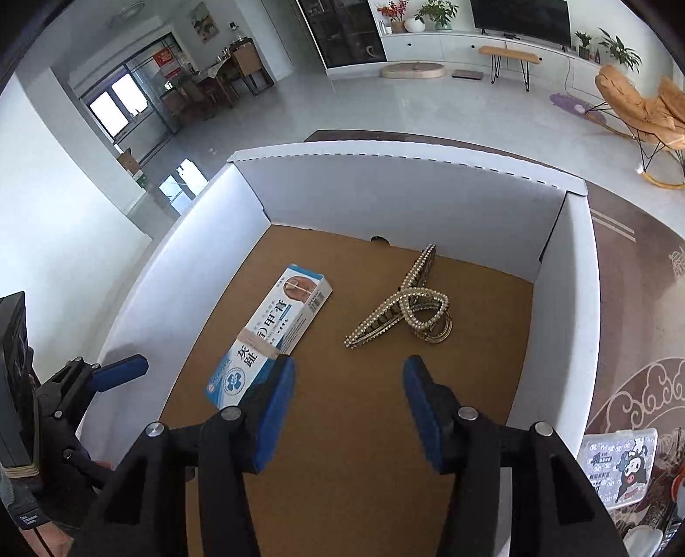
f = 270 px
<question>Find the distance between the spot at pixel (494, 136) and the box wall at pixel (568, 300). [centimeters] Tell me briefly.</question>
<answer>About 150.6 cm.</answer>
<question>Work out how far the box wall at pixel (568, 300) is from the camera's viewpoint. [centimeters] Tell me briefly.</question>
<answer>9.3 cm or so.</answer>
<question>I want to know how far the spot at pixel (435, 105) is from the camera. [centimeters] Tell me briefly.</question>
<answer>It's about 146.5 cm away.</answer>
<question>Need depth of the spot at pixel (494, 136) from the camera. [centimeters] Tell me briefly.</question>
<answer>Close to 114.8 cm.</answer>
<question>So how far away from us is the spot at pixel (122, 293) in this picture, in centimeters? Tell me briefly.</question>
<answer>About 150.6 cm.</answer>
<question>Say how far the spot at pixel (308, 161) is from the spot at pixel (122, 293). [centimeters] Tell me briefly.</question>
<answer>The distance is about 208.9 cm.</answer>
